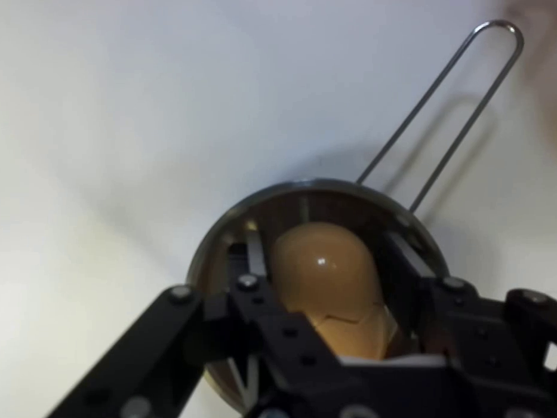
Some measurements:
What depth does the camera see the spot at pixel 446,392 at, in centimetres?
9.3 centimetres

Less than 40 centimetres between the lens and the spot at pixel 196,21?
Yes

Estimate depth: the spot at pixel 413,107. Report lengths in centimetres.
18.6 centimetres

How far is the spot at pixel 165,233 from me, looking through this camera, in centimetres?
19.7 centimetres

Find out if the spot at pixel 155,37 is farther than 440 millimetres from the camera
No

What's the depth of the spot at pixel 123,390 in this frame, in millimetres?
84 millimetres

